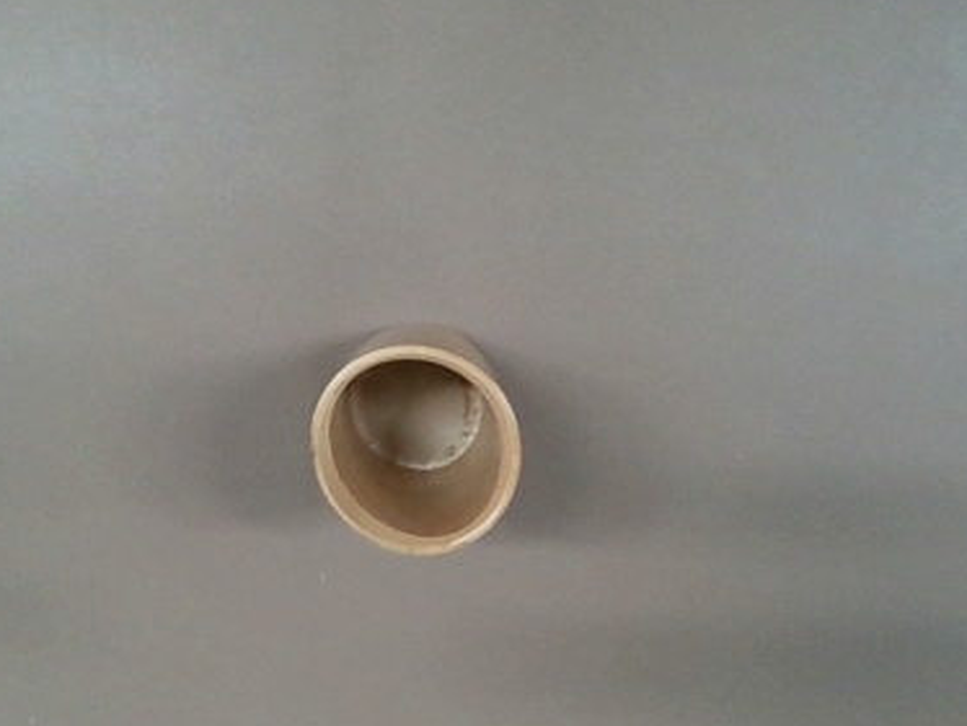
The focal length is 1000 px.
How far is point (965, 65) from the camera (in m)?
0.451
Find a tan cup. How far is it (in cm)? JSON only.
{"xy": [414, 419], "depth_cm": 50.0}
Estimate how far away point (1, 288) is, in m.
0.502
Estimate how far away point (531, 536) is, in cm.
51.4
